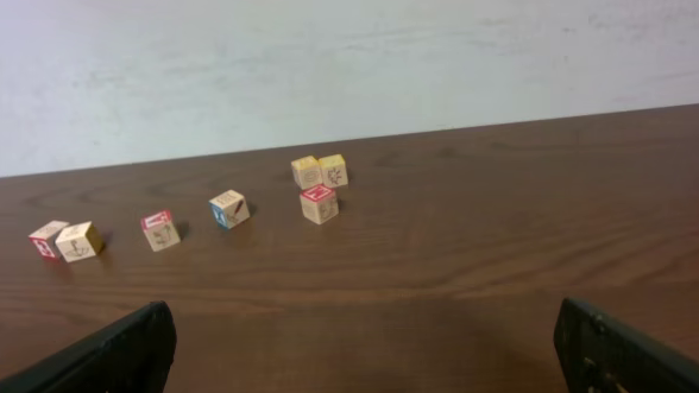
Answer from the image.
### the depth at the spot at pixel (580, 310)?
Maybe 86 millimeters.

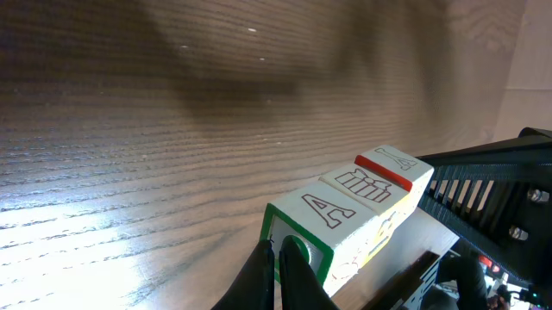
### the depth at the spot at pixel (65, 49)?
Maybe 110 millimeters.

